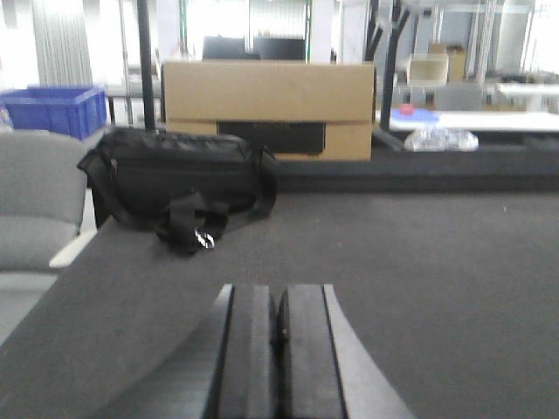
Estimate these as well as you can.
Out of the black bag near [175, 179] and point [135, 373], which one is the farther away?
the black bag near [175, 179]
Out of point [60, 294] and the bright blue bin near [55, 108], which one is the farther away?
the bright blue bin near [55, 108]
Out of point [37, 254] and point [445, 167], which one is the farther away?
point [37, 254]
